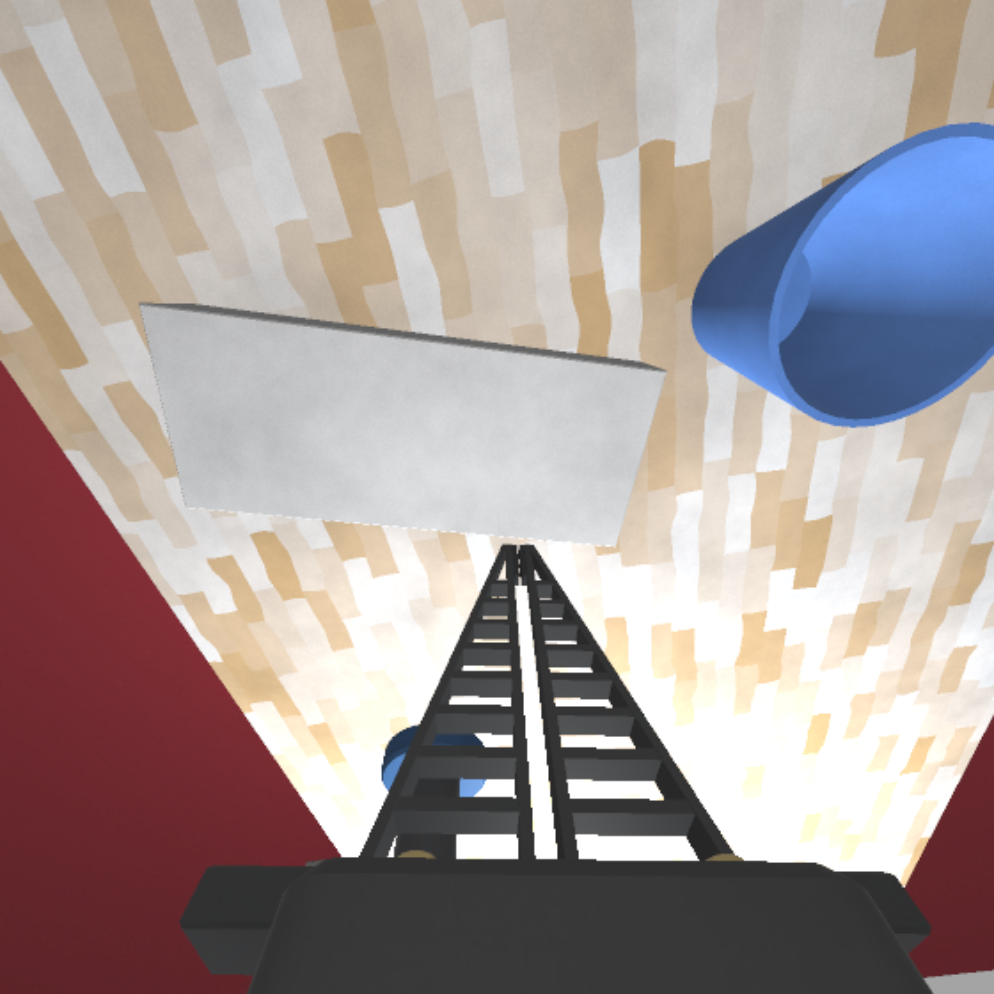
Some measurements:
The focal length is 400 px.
(1) gap between jaw tips and the box located at (398, 425) (inches)?
Solution: 3.6
(2) Camera view: the cup located at (865, 284) left or right of the gripper?
Solution: right
(3) distance left right from fingers to the point at (567, 339) (inches)?
Solution: right: 1.2
(4) Find the distance between the cup located at (865, 284) and the camera. I need it in inches.
Solution: 6.9
(5) Should the TCP slide left or right to align with the point at (987, 196)?
Solution: right
(6) How far should the hand move laterally to line up with the point at (545, 149) (inches)?
Solution: right: 0.6
(7) Say whether I should move up or down, in my camera's view, to point at the cup located at (865, 284).
Solution: up
(8) What is the up/down distance the TCP must travel in the tool frame to align with the point at (987, 196) (inches)?
Solution: up: 4.3
